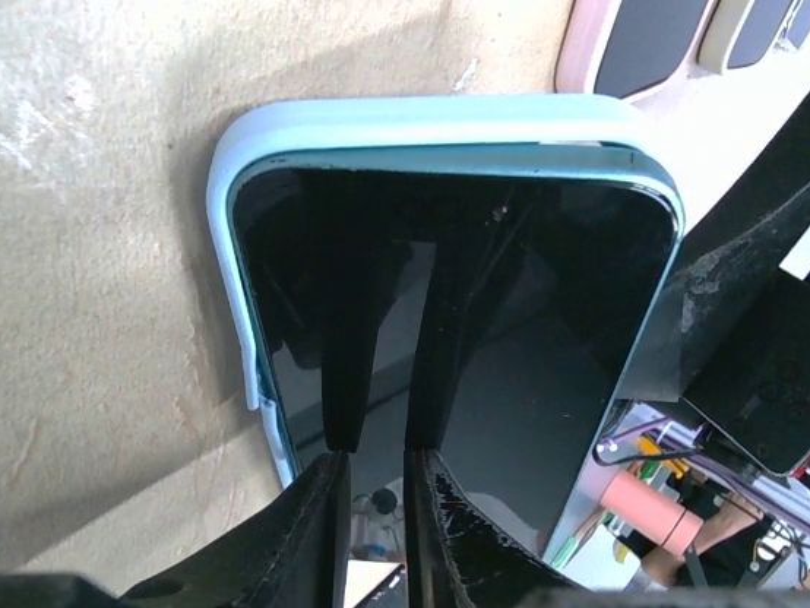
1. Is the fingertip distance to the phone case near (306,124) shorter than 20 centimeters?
yes
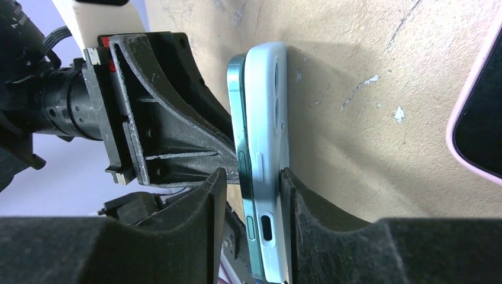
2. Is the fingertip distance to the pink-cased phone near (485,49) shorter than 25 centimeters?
yes
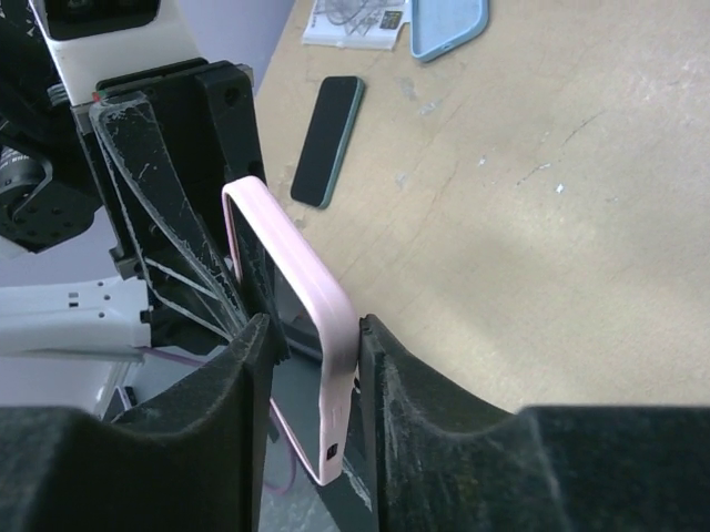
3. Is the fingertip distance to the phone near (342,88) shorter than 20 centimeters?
no
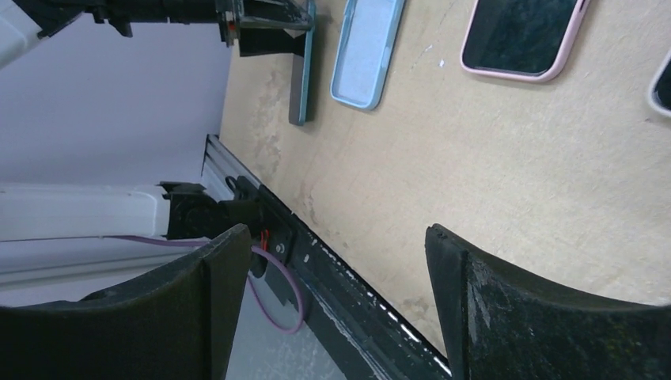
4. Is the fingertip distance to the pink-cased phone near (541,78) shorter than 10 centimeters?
no
